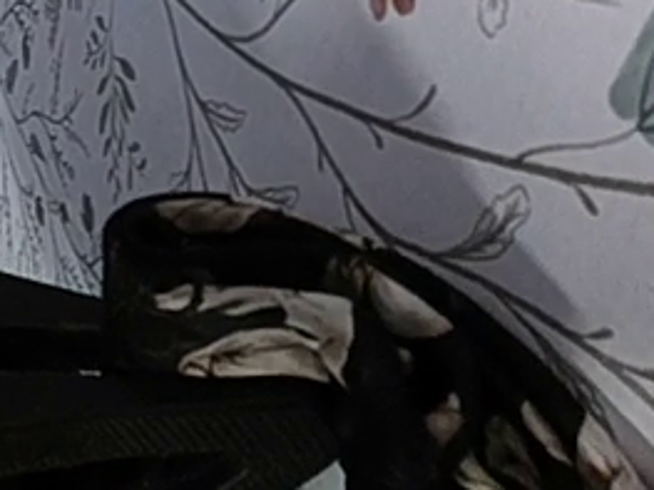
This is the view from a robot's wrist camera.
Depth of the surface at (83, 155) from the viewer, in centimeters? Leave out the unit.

23.6

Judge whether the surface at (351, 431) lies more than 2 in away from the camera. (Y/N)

Y

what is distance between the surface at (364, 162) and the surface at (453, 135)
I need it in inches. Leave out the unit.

0.8

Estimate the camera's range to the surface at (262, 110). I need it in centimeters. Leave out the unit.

14.8

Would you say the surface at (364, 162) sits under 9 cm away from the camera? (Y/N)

N

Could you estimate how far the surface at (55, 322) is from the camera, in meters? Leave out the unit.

0.129

